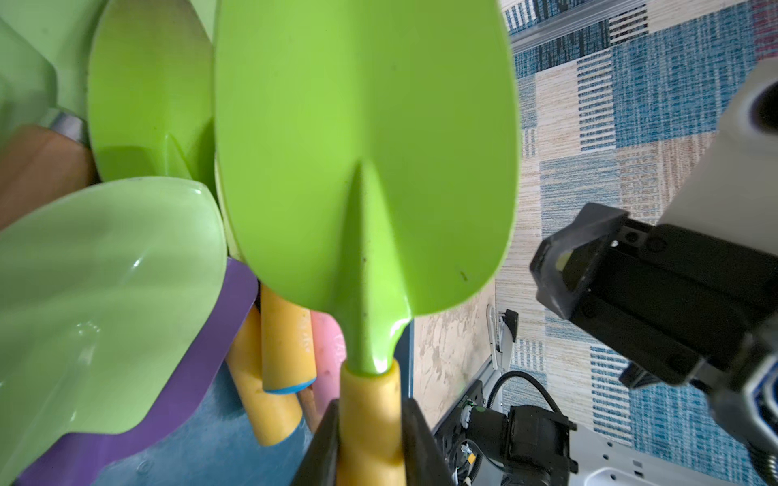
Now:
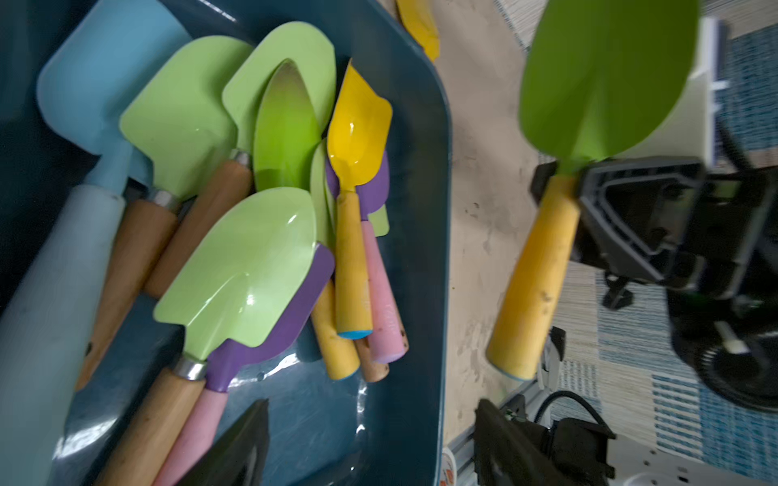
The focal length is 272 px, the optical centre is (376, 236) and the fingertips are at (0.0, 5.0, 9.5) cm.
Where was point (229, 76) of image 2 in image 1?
out of view
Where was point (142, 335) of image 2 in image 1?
out of view
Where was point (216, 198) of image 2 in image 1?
[10, 190]
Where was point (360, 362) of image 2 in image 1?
[303, 411]
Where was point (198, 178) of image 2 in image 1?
out of view
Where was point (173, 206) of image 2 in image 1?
out of view
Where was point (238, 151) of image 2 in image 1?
[59, 113]
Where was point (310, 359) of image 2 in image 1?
[231, 414]
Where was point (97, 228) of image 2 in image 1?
out of view
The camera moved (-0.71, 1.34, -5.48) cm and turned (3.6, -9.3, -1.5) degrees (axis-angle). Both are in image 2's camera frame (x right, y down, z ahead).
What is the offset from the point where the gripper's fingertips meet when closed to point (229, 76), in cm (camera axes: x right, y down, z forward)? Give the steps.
Same point in image 1: out of view, so can't triangulate
Estimated depth ≈ 15.5 cm
Right of the camera ≈ -8.4 cm
Down from the camera ≈ -8.6 cm
From the fingertips = (right, down, depth) − fingertips = (-8.4, -8.6, 15.5) − (0.0, 5.0, 9.5) = (-8.4, -13.6, 6.0) cm
Is that point where the fingertips would close? no
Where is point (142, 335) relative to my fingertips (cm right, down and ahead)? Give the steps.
Same point in image 1: out of view, so can't triangulate
Estimated depth ≈ 14.5 cm
Right of the camera ≈ -12.5 cm
Down from the camera ≈ 5.0 cm
From the fingertips = (right, down, depth) − fingertips = (-12.5, 5.0, 14.5) − (0.0, 5.0, 9.5) = (-12.5, 0.0, 5.0) cm
Is that point where the fingertips would close? no
